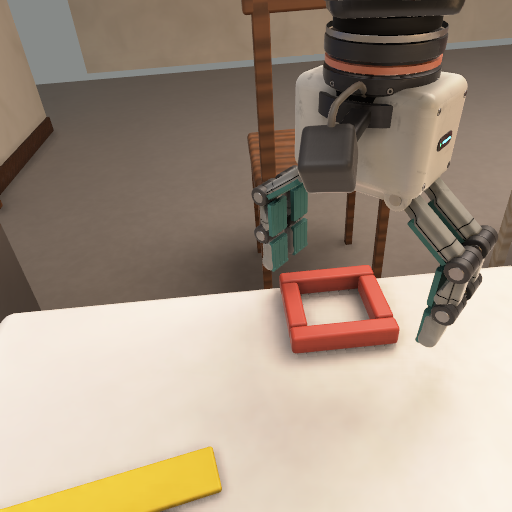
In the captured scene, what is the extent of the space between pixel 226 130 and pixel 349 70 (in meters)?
2.866

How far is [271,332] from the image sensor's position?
0.375m

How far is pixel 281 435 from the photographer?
11.73 inches

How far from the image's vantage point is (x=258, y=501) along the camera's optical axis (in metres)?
0.264

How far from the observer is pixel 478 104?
308.6 centimetres

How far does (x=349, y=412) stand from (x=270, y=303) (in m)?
0.127

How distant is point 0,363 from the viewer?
0.366 m

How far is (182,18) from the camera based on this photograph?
14.239 ft

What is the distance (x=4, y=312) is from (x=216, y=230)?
1393mm

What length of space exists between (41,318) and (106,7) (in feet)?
15.398

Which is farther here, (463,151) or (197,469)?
(463,151)

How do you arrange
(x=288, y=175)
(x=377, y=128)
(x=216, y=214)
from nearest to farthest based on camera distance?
(x=377, y=128) < (x=288, y=175) < (x=216, y=214)

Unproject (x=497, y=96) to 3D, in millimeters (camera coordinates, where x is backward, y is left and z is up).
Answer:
(-3197, -1730, 1142)

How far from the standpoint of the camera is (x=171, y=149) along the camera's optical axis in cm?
277.7

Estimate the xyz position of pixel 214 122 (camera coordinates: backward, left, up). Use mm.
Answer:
(-3129, 291, 936)

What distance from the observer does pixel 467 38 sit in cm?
464.0

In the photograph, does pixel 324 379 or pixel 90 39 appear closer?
pixel 324 379

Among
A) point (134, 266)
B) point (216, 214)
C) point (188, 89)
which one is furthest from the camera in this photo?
point (188, 89)

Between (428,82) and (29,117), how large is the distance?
3179mm

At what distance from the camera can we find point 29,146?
280.2cm

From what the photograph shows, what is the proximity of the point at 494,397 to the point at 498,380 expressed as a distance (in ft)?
0.055

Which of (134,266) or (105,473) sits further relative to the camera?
(134,266)

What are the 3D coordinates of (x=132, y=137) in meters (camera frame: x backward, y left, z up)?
(-2.991, 0.828, 0.794)
